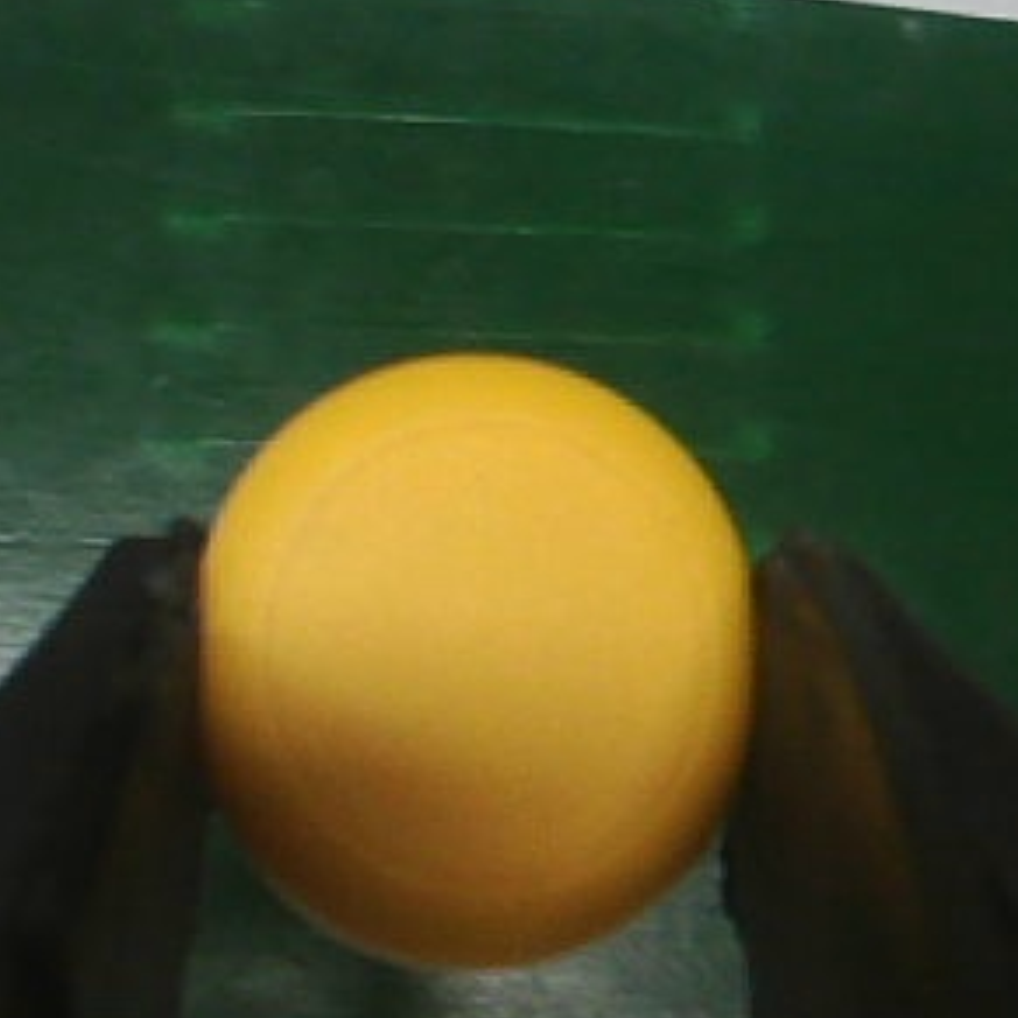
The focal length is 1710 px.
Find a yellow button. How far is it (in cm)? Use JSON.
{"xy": [477, 655], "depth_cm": 11.1}
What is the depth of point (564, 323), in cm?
22.5
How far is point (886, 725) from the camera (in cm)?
9.5
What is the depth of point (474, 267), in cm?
22.6
